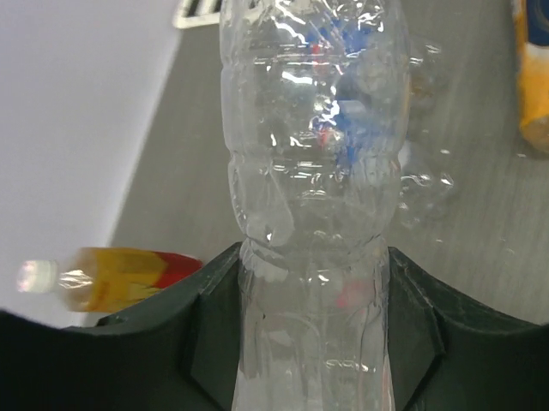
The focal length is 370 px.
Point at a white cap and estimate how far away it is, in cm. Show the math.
Location: (38, 271)
Opposite edges: (18, 276), (57, 276)
Size in pixels = 57 − 18 = 39 px
Physical size ≈ 3.3 cm
Depth = focal length × physical size / size in pixels = 370 × 3.3 / 39 = 31.3 cm
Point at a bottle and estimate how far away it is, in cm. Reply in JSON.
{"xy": [316, 92], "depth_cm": 10.1}
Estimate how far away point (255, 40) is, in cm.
10.2
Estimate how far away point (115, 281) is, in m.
0.366
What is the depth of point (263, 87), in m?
0.102
